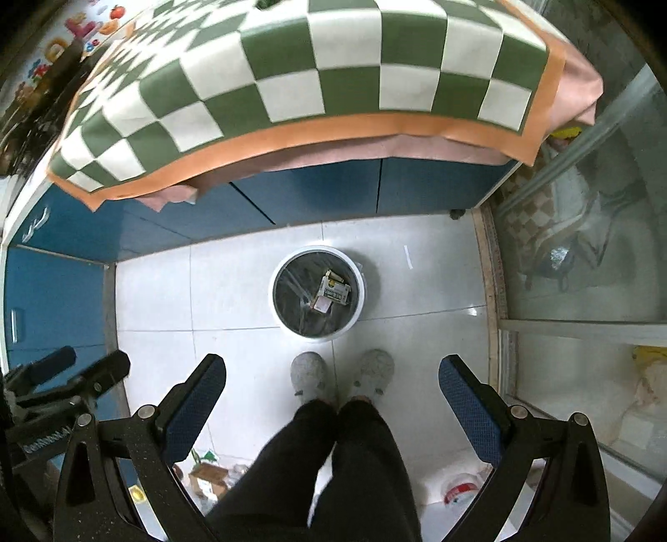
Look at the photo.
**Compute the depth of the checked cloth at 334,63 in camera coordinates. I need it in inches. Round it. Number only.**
9

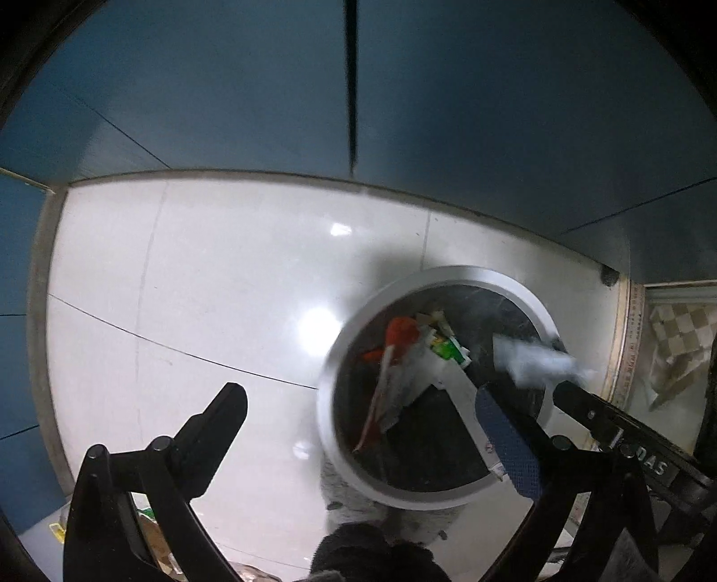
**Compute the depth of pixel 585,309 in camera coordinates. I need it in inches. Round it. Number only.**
19

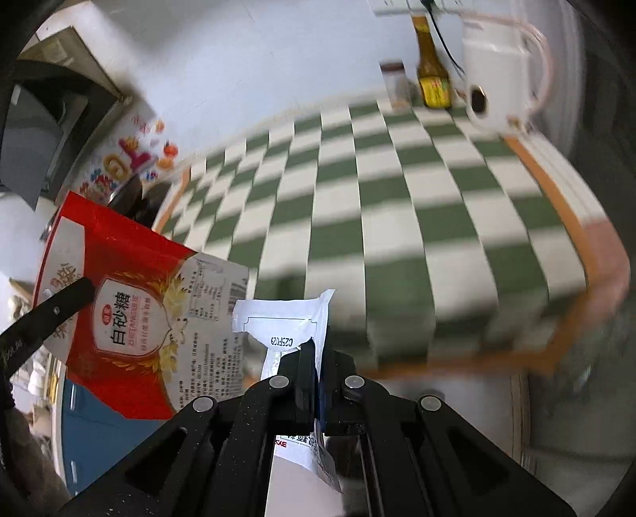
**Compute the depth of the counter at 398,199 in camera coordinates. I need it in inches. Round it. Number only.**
13

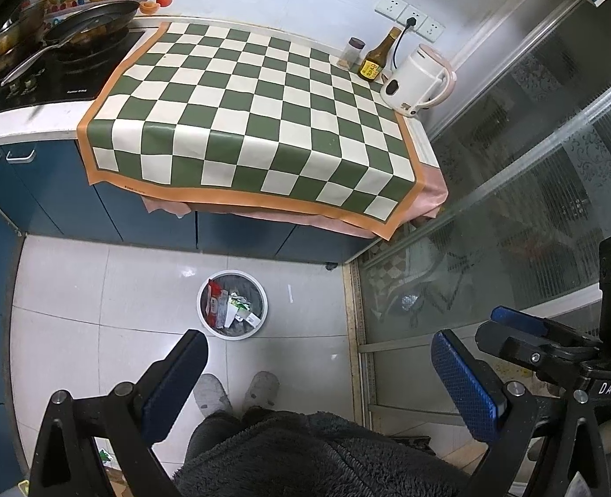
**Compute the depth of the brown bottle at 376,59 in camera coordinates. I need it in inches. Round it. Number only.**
26

